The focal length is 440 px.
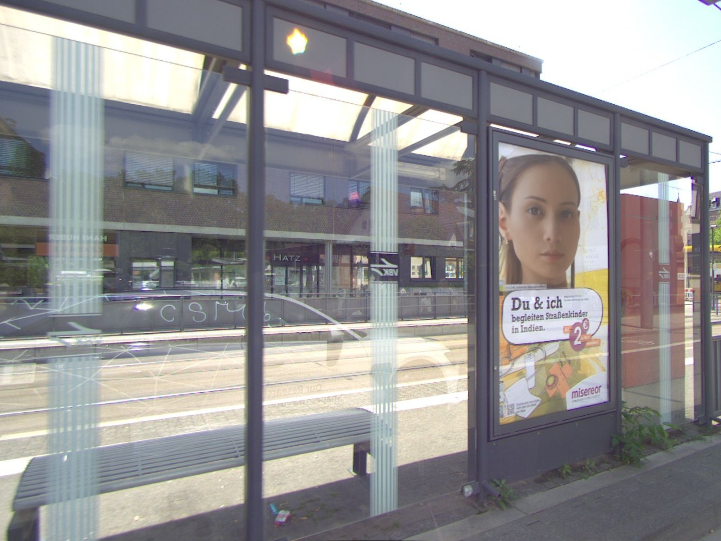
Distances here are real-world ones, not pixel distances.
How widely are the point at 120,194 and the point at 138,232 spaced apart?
1713 millimetres

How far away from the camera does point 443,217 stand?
2839 cm

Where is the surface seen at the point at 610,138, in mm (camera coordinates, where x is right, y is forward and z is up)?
(1874, 3265, 948)

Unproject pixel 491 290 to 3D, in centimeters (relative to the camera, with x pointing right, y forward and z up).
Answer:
(80, 269, -12)

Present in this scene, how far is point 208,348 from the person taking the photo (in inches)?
406

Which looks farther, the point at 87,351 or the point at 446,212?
the point at 446,212

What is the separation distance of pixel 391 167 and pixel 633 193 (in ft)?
7.77

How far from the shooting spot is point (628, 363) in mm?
3563

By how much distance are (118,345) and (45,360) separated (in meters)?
1.27

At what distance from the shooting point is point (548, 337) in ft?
9.78

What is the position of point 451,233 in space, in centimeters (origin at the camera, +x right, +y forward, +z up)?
(591, 2859, 228)

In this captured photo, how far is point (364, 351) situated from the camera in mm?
9800

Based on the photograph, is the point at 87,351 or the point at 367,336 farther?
the point at 367,336

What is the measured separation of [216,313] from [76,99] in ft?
37.8

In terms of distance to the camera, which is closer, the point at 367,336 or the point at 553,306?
the point at 553,306

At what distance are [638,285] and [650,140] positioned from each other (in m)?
1.17

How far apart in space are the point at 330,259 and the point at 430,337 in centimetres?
1373

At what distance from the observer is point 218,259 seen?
24.1 m

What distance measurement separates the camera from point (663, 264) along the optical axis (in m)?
3.78

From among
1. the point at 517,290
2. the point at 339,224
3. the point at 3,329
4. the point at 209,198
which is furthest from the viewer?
the point at 339,224

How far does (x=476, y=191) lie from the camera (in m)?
2.70

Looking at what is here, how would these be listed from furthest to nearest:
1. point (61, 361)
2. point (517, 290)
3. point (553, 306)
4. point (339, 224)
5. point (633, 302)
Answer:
point (339, 224)
point (61, 361)
point (633, 302)
point (553, 306)
point (517, 290)

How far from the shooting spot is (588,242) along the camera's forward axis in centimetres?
322
